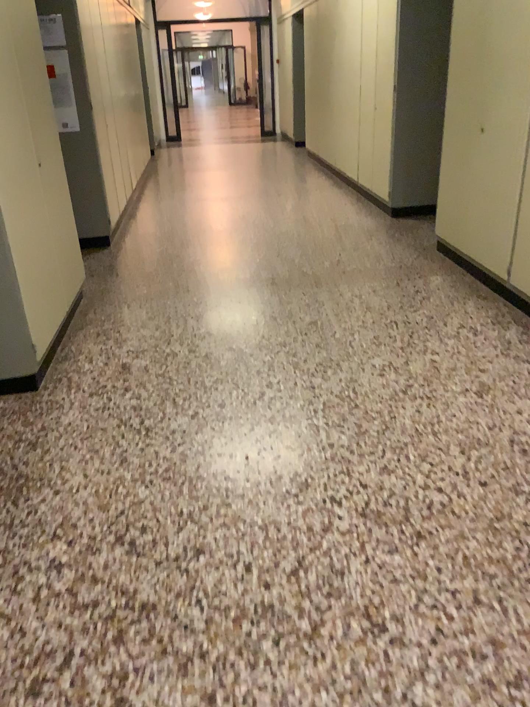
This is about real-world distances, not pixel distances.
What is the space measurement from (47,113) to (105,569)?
2.23 metres

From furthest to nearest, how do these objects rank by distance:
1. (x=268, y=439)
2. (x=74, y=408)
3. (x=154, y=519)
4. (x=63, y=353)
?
(x=63, y=353) → (x=74, y=408) → (x=268, y=439) → (x=154, y=519)

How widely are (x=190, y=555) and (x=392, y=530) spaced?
65cm

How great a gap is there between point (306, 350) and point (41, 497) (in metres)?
1.54

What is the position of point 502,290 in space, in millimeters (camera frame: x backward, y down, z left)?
(-3635, -346, -1480)

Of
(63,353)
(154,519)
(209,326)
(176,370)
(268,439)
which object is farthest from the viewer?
(209,326)

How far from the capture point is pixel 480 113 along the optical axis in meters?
3.63

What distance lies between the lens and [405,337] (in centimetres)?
323

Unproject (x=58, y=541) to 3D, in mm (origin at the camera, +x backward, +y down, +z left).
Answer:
(-1906, 636, 669)

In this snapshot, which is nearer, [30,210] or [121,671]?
[121,671]

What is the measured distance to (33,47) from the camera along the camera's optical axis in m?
2.69

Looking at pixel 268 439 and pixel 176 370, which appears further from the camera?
pixel 176 370

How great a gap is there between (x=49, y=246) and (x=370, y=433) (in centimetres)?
188

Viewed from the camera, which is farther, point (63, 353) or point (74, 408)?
point (63, 353)

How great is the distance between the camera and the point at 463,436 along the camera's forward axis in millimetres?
2361

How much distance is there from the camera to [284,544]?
1858 mm

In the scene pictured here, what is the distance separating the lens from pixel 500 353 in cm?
303

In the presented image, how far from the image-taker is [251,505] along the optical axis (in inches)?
79.9

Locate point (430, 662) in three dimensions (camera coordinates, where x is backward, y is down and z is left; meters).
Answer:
(-1.48, 0.80, -0.42)

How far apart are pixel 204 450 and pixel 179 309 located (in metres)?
1.55

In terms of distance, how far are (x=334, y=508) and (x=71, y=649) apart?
2.99 feet

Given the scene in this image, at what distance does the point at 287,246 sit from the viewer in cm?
488

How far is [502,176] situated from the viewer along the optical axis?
340 cm
